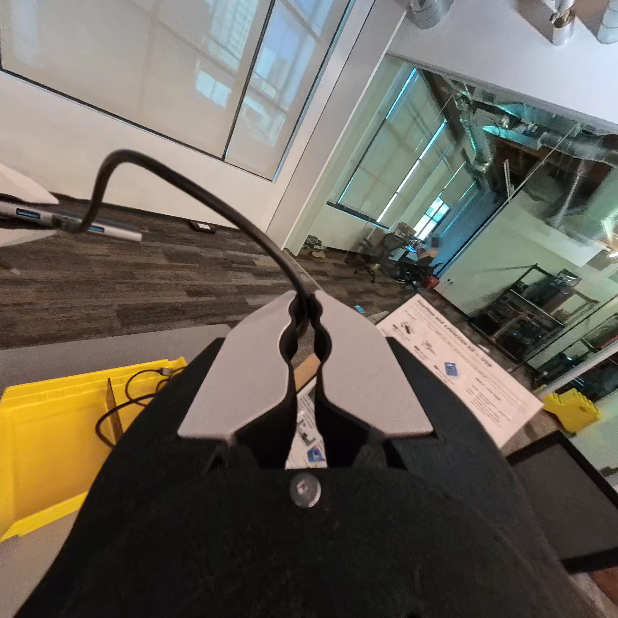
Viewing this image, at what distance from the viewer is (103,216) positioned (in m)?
2.263

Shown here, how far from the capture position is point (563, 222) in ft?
16.309

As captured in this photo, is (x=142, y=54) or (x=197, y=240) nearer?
(x=142, y=54)

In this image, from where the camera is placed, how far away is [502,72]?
6.706ft

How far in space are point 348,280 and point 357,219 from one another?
1424 mm

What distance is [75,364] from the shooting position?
1.945 feet

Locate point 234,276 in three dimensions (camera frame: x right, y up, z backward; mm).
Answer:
(-751, 331, -2602)

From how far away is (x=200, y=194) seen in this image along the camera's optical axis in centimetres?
9.4

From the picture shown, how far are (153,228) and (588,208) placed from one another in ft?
20.798

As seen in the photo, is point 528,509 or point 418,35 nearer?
point 528,509

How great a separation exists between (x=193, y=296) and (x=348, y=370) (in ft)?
7.244

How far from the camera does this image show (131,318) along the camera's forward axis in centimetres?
164.1

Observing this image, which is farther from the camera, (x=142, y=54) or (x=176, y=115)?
(x=176, y=115)

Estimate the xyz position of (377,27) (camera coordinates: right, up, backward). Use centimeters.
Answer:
(66.2, 273.3, -252.0)

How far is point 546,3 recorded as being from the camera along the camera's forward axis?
1864 millimetres

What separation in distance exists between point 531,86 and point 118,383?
309.6cm

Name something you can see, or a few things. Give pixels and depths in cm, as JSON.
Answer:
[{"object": "printed instruction sheet", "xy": [468, 368], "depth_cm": 47.7}, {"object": "plug", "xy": [67, 221], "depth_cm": 21.2}, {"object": "hub", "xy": [107, 230], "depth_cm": 23.9}]

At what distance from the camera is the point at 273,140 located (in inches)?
116.78
